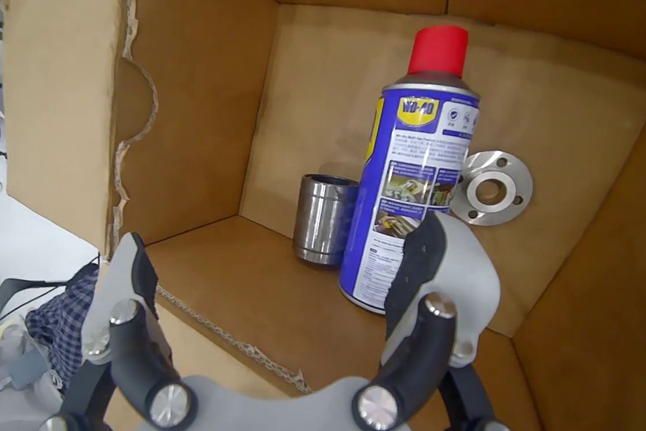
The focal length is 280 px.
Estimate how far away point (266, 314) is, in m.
0.184
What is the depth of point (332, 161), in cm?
25.6
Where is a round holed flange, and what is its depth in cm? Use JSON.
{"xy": [492, 186], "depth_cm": 19.8}
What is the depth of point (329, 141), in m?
0.253
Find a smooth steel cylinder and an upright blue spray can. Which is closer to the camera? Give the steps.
Smooth steel cylinder: pixel (324, 224), depth ≈ 22.1 cm
Upright blue spray can: pixel (415, 196), depth ≈ 17.1 cm
Depths: 17.1 < 22.1
Closer to the camera: upright blue spray can
